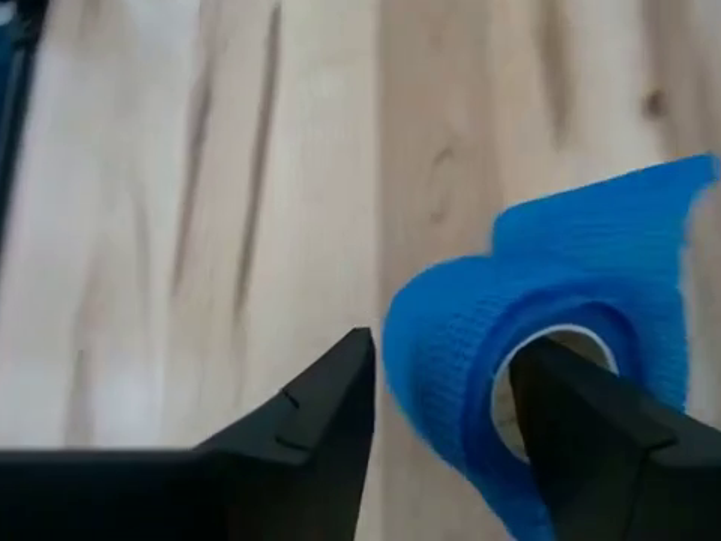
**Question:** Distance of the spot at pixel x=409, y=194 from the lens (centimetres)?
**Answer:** 17.4 cm

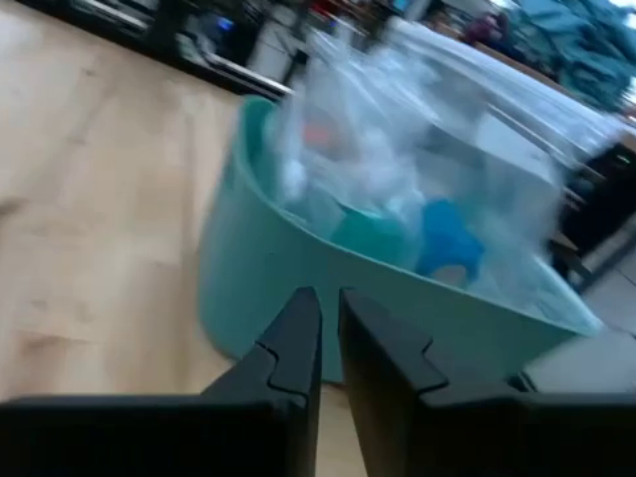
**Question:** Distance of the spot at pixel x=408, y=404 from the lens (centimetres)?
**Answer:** 6.3 cm

